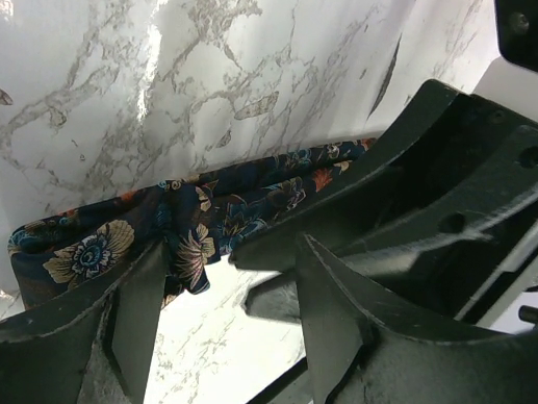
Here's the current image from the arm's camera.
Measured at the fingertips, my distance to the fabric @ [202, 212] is 14 mm.
